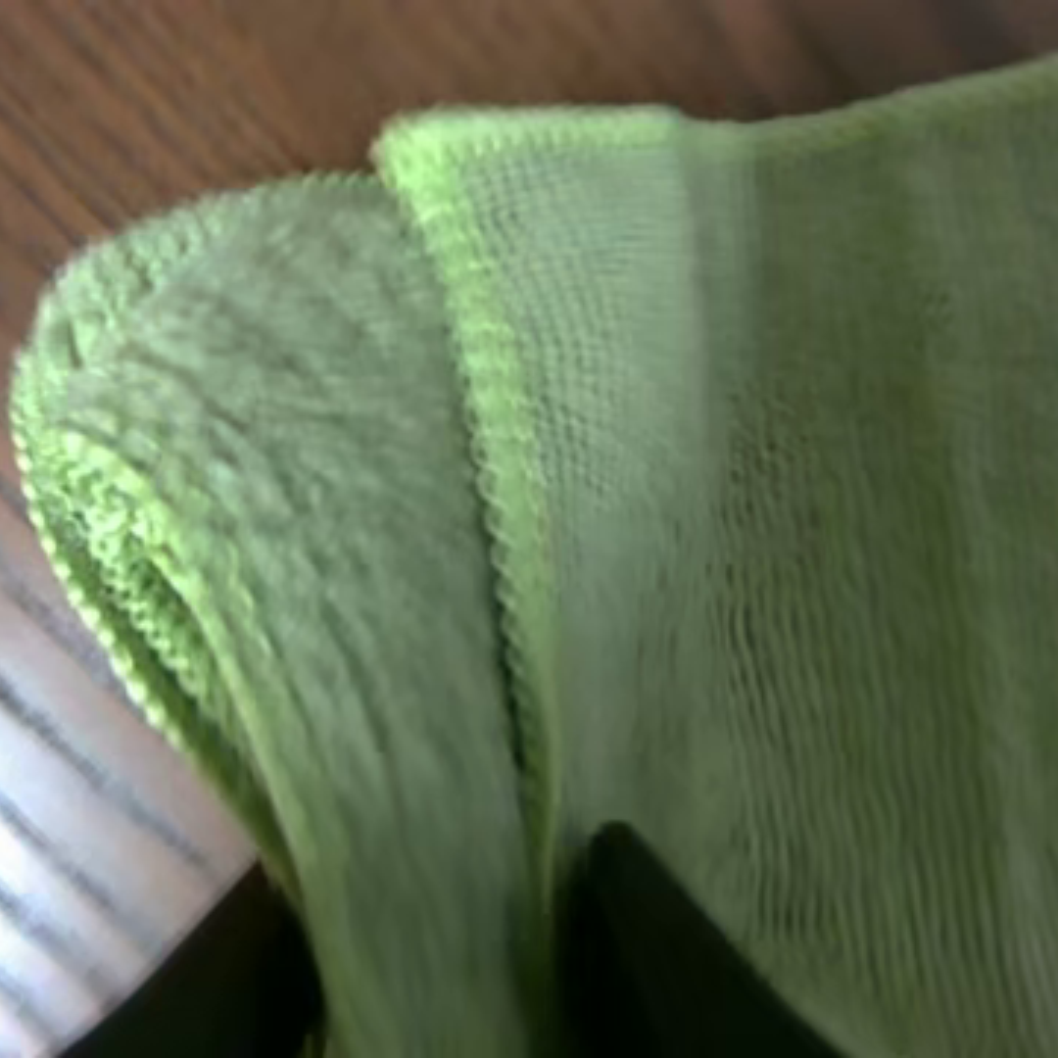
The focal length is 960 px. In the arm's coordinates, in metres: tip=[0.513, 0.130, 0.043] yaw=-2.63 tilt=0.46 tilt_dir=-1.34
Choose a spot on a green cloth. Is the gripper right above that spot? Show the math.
Green cloth: pixel (662, 471)
Spot straight below the gripper: (441, 868)
Gap right in the image ≈ 0.033 m
Gap up in the image ≈ 0.041 m
Image right, in the arm's axes = (cos(yaw), sin(yaw)) = (cos(-2.63), sin(-2.63)) = (-0.872, -0.490)
Image up, in the arm's axes = (-sin(yaw), cos(yaw)) = (0.490, -0.872)
Move = gap right × image right + gap up × image up = 0.033 × (-0.872, -0.490) + 0.041 × (0.490, -0.872) = (-0.009, -0.052) m
Target = tip + move = (0.513, 0.130) + (-0.009, -0.052) = (0.504, 0.078) m
Length of the move = √((-0.009)² + (-0.052)²) = 0.053 m
Lined up (within 0.02 m)? 0.053 ≥ 0.02, so no
